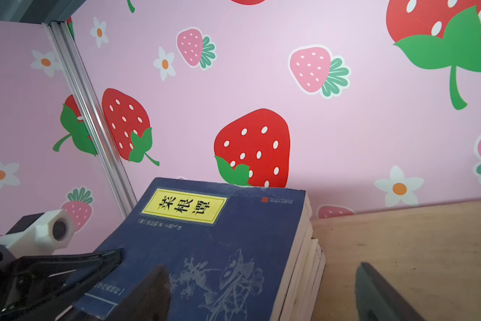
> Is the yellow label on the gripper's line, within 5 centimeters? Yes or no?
no
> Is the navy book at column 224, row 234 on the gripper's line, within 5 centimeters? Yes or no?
no
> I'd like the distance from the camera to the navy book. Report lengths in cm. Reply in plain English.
Along the camera's viewing axis, the navy book is 21 centimeters out.
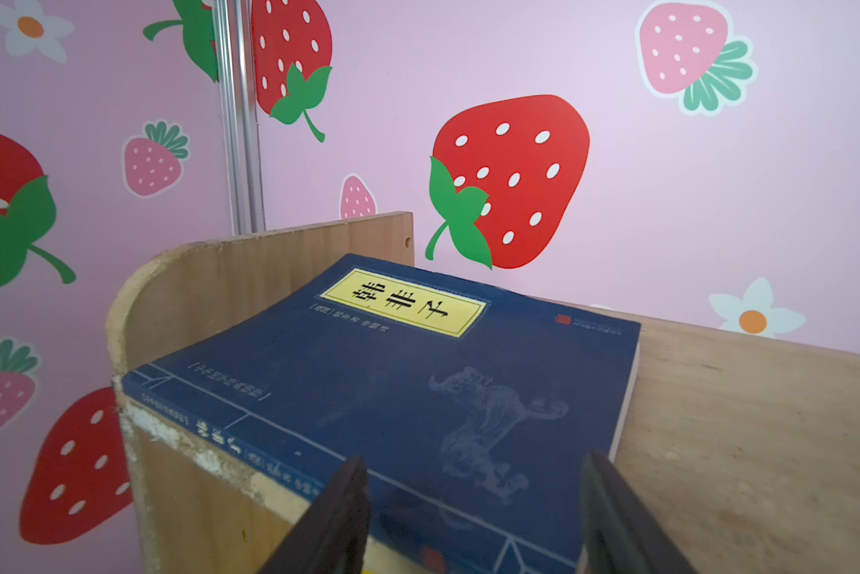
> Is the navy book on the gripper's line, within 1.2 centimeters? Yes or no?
no
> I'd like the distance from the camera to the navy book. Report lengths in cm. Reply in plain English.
Along the camera's viewing axis, the navy book is 16 centimeters out.
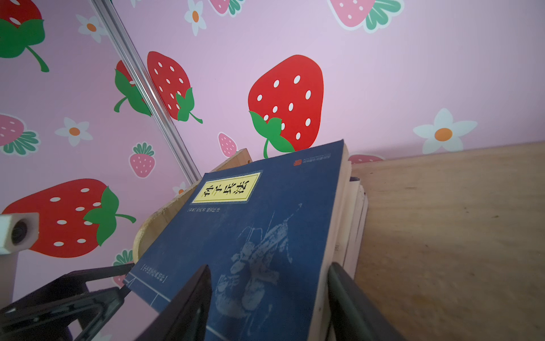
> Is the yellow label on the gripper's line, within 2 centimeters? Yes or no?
no
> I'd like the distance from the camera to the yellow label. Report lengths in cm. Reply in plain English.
Along the camera's viewing axis, the yellow label is 19 centimeters out.
